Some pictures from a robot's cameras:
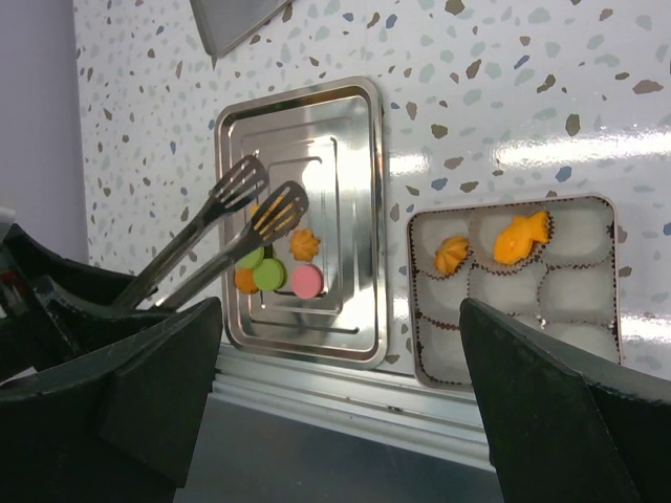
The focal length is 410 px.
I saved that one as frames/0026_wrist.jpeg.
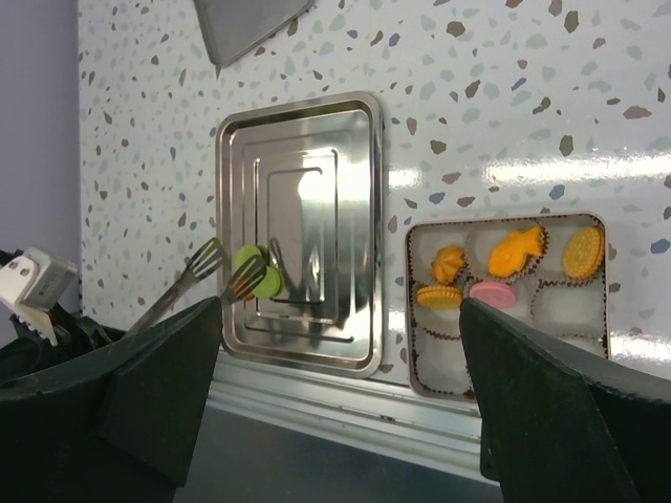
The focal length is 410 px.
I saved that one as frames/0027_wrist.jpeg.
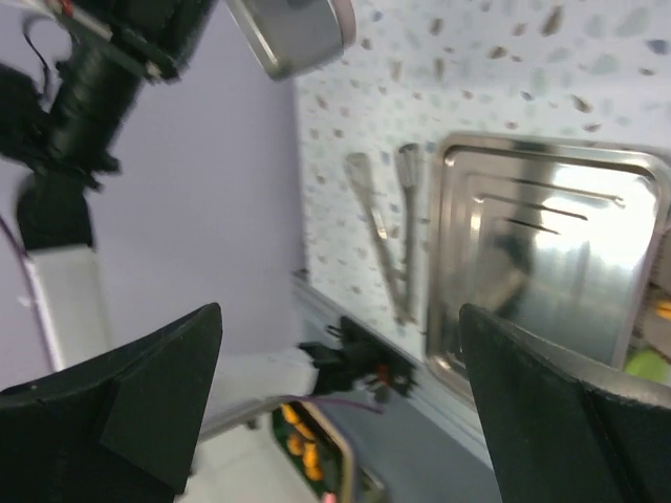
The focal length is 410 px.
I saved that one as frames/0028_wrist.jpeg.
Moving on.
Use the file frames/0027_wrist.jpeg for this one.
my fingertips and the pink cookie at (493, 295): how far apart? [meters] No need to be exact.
0.29 metres.
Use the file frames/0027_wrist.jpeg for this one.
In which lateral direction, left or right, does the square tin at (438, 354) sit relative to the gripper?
From what I can see, right.
